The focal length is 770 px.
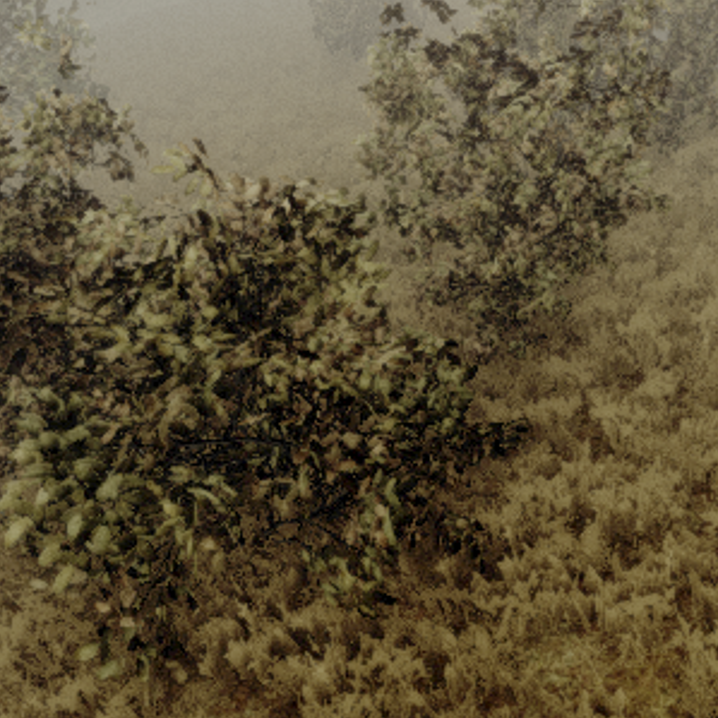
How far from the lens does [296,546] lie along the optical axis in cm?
702

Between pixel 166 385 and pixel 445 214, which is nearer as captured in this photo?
pixel 166 385

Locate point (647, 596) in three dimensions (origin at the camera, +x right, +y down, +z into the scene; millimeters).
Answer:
(2053, 1634, 5496)

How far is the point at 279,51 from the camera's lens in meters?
29.0

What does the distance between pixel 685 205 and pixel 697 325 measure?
3675 millimetres

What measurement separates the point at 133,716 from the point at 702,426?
193 inches

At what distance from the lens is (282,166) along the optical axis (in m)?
15.4

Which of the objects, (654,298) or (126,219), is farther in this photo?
(654,298)

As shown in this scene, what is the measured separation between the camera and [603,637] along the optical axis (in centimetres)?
585

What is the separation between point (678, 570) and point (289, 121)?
606 inches

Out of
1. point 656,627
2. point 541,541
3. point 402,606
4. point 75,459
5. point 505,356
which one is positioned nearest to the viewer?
point 75,459

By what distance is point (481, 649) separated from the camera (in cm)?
558

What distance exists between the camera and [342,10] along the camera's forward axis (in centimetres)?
2354

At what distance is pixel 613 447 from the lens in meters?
7.09

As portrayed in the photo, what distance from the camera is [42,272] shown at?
671 cm

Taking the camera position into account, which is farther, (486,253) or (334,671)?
(486,253)

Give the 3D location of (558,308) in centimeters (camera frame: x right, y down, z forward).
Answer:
(204, -53, 760)

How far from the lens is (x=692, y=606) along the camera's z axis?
5343 mm

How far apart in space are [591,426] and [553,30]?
7726mm

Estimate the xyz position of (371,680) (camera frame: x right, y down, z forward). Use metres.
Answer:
(0.15, 2.13, 5.77)

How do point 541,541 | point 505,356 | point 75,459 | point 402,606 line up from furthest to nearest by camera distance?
point 505,356 → point 402,606 → point 541,541 → point 75,459

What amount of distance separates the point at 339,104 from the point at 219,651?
15971mm

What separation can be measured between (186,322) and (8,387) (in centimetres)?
243
